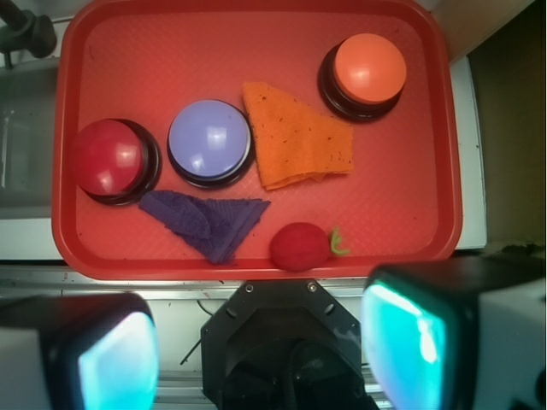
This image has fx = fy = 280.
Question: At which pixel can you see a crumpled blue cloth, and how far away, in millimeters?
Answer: (x=210, y=219), 268 millimetres

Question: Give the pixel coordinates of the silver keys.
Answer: I don't see the silver keys anywhere in the frame.

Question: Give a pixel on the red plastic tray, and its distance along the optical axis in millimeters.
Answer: (x=256, y=35), 289 millimetres

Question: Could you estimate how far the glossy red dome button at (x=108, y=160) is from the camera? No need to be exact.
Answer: about 248 millimetres

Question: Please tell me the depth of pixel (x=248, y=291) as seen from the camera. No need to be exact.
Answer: about 269 millimetres

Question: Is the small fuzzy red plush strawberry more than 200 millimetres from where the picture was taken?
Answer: yep

